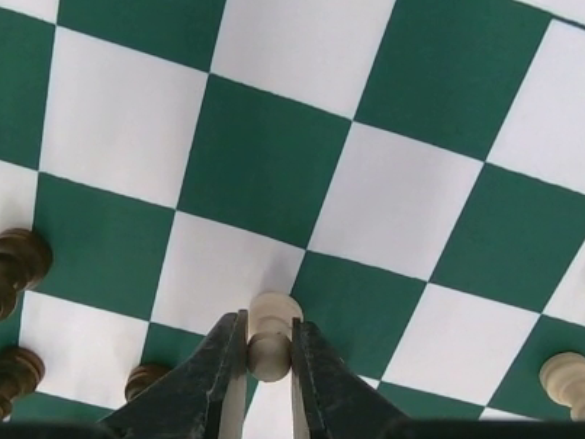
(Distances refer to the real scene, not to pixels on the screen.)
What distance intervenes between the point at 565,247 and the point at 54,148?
0.460 ft

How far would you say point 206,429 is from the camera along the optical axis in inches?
2.96

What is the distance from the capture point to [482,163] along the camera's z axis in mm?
150

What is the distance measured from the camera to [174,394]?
0.295 feet

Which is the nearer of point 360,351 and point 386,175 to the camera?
point 386,175

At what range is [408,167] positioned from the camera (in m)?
0.150

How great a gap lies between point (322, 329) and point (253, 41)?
0.271ft

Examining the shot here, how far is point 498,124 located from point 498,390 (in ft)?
0.282

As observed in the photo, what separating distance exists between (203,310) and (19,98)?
0.074 meters

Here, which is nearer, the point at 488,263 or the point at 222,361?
the point at 222,361

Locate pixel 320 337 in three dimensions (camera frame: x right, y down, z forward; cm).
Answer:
(0.6, 2.7, 12.6)

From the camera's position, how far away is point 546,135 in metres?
0.148

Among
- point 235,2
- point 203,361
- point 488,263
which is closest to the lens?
point 203,361

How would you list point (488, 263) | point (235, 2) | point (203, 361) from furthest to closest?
point (488, 263), point (235, 2), point (203, 361)

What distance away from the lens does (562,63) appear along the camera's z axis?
0.141 metres

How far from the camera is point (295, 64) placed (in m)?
0.139

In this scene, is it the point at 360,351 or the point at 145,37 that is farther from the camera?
the point at 360,351

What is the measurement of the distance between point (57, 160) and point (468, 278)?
117 mm

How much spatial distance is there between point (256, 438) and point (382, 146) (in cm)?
10.4

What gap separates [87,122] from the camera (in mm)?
143

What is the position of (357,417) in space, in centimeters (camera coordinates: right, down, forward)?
(0.9, 2.9, 8.0)

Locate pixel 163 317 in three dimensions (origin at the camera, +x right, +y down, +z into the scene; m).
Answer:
(-0.038, 0.029, 0.165)

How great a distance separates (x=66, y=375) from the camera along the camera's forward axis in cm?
17.2
